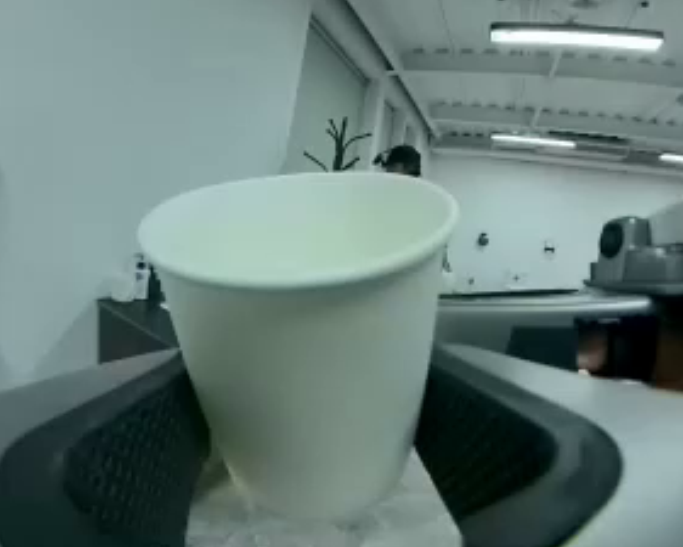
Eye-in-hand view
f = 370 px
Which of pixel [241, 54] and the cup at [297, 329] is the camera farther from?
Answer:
pixel [241, 54]
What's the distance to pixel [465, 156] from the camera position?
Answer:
513 cm
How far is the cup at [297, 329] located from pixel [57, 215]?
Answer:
126 cm
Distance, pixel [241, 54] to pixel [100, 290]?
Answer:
123 cm
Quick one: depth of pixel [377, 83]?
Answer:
336 cm
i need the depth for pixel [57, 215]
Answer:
95 cm
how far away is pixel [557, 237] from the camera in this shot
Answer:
493 cm
